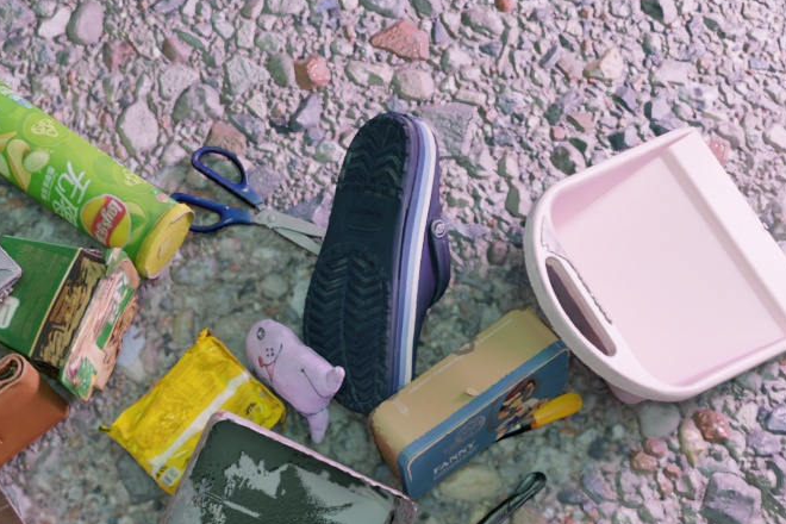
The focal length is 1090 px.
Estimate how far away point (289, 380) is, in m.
0.89
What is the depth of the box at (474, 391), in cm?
89.3
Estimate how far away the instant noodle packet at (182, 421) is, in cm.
91.4
